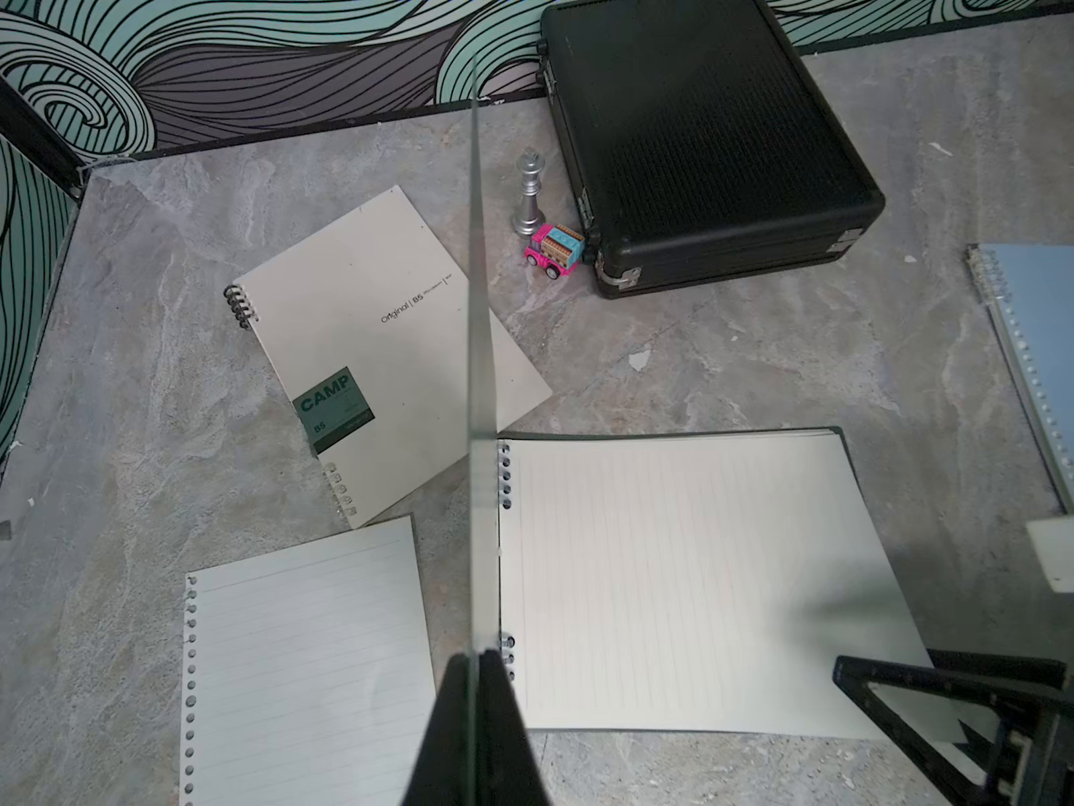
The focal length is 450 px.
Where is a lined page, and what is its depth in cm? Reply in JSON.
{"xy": [305, 659], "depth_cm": 31.7}
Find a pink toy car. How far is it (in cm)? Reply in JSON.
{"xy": [556, 244], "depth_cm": 38.2}
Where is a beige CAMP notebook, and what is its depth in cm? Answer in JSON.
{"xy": [350, 306], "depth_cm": 41.5}
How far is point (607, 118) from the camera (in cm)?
38.6
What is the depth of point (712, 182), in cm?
35.2
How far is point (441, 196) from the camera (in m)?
0.46
